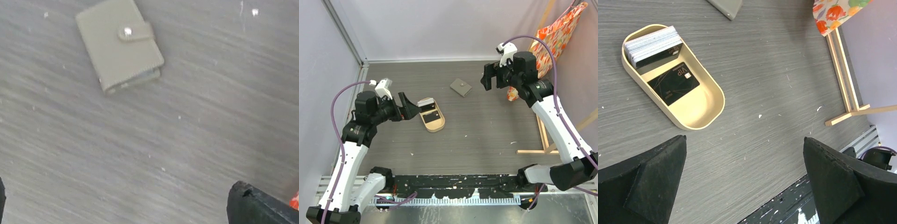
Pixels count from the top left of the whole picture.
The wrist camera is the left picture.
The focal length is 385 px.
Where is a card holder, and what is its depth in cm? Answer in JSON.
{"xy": [120, 42], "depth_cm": 45.9}
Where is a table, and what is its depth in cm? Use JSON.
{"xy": [212, 147], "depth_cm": 44.0}
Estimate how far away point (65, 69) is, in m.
0.473
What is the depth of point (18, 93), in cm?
47.1
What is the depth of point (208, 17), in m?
0.471
